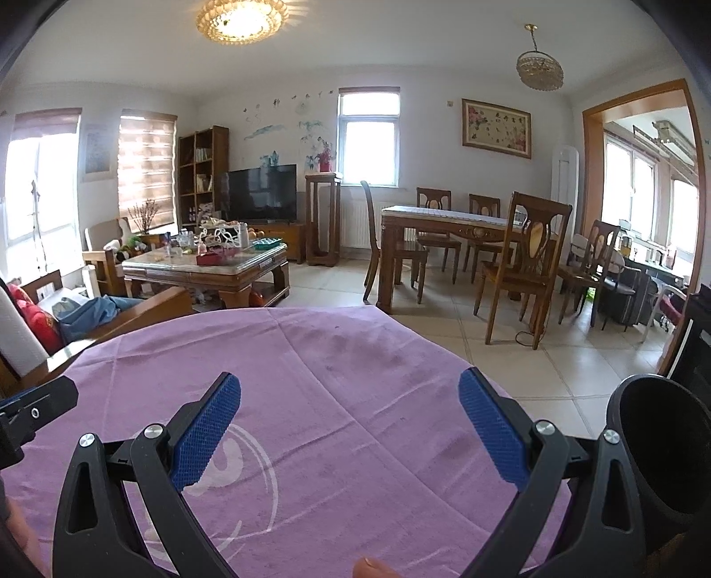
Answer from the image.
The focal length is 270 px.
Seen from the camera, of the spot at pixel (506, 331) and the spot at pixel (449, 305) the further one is the spot at pixel (449, 305).
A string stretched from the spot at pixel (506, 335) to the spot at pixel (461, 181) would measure 2.13 m.
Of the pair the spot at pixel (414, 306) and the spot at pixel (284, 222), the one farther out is the spot at pixel (284, 222).
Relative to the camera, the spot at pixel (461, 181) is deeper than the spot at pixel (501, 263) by 1.49 m.
